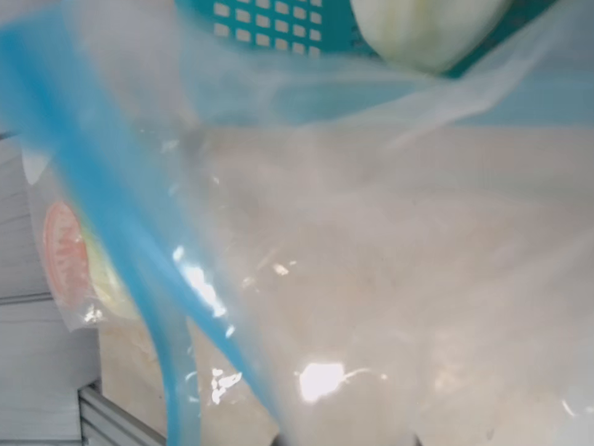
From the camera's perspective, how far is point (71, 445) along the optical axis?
25.02 inches

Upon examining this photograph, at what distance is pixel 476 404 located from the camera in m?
0.247

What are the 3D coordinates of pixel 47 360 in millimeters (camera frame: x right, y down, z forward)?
(-321, 166, 596)

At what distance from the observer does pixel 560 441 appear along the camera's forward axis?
0.212 m

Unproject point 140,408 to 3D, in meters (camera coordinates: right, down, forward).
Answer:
(-0.184, 0.207, 0.536)

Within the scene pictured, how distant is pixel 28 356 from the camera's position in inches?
22.90

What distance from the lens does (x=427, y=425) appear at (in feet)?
0.883

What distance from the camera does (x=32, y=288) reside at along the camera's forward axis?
0.578 meters

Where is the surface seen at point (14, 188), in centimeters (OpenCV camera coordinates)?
(-33.4, -4.0, 54.5)

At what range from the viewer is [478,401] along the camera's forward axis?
9.66 inches

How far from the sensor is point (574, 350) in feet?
0.655

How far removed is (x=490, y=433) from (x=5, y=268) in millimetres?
567

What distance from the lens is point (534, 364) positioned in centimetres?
21.7
